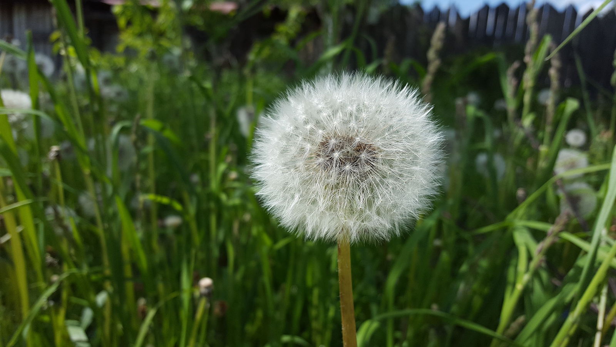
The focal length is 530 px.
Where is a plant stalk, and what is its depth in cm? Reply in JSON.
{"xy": [347, 294], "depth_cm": 13.4}
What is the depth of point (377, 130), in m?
0.16
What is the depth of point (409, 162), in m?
0.15
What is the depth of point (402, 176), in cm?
15.3
